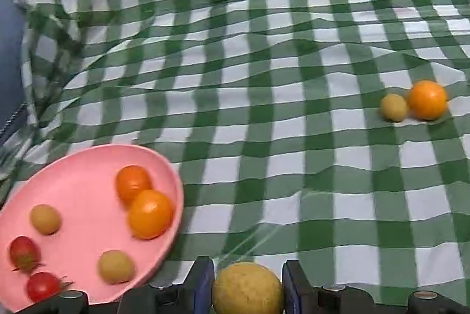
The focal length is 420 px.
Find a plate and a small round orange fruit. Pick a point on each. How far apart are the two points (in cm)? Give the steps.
Plate: at (76, 183), depth: about 39.6 cm
Small round orange fruit: at (132, 178), depth: about 34.7 cm
Gap across the image: about 7.5 cm
Depth gap = 39.6 - 34.7 = 4.9 cm
Total distance = sqrt(gap across the image^2 + depth gap^2) = sqrt(7.5^2 + 4.9^2) = 9.0 cm
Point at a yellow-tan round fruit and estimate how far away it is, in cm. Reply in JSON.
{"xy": [246, 294], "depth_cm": 12.1}
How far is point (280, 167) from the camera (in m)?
0.371
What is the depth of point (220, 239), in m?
0.325
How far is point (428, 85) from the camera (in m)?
0.363
